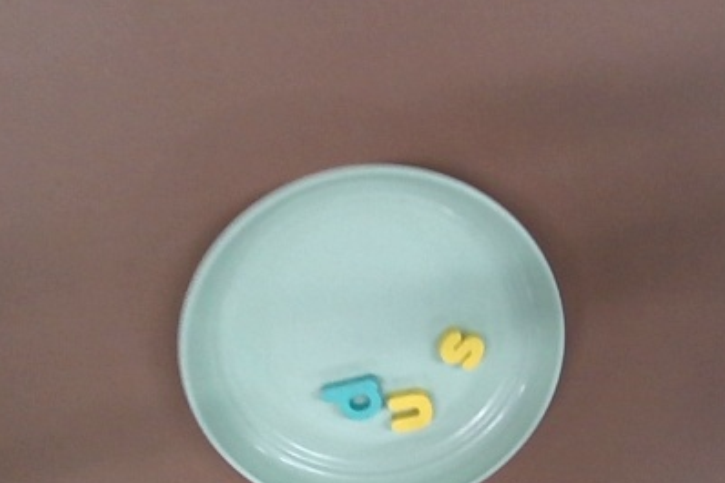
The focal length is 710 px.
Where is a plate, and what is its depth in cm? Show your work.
Position in the image: (325, 301)
Opposite edges: (179, 339), (563, 339)
Size in pixels = 563 − 179 = 384 px
True size ≈ 19.6 cm
Depth = focal length × true size / size in pixels = 710 × 19.6 / 384 = 36.2 cm
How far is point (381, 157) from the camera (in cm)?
34.9
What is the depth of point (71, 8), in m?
0.306
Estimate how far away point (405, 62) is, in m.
0.333
